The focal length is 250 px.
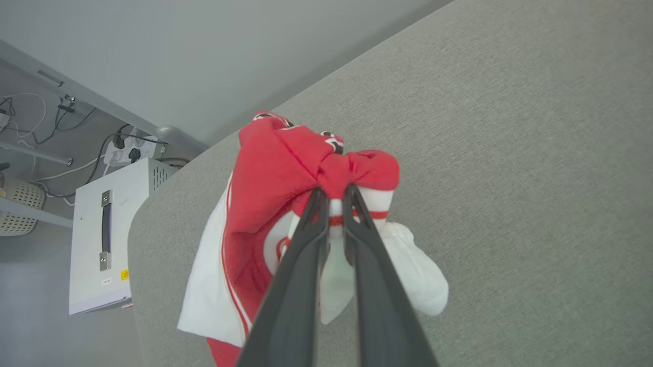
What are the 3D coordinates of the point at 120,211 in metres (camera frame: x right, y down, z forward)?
(-0.509, 0.090, 0.602)

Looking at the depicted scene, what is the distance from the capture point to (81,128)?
3.319 feet

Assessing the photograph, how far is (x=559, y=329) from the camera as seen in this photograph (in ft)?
0.643

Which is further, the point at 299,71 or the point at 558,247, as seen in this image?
the point at 299,71

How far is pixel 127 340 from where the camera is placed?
0.687m

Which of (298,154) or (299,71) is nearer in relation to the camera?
(298,154)

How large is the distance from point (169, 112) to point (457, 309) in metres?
0.593

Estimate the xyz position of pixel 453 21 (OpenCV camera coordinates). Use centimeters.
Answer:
(16.8, -20.2, 32.0)

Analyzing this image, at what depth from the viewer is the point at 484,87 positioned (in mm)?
269

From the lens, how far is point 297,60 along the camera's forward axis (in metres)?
0.531

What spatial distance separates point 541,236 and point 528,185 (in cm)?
4.7

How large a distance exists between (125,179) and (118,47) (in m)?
0.390

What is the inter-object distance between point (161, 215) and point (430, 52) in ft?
1.374

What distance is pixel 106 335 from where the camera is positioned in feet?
2.315

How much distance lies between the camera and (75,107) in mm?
1065

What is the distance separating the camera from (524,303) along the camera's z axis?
206 millimetres

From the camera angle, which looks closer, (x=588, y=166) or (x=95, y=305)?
(x=588, y=166)
